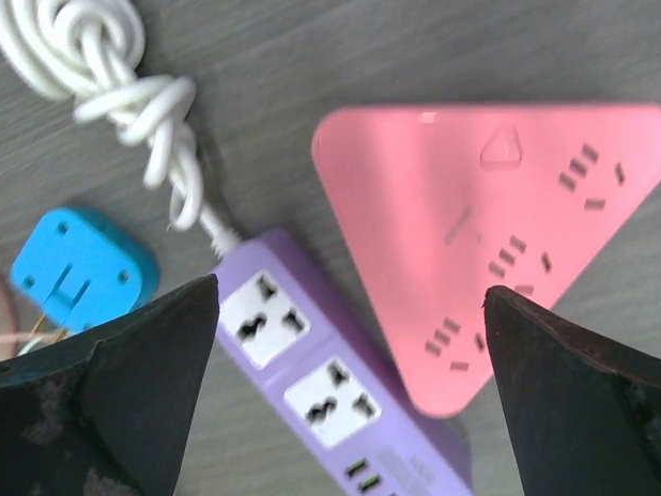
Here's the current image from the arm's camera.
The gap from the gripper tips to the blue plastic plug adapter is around 16.1 cm.
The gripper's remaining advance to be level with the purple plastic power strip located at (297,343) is 1.3 cm.
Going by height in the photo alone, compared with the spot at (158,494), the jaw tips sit higher.
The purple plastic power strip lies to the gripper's left.
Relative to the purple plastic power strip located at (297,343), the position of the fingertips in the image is higher.
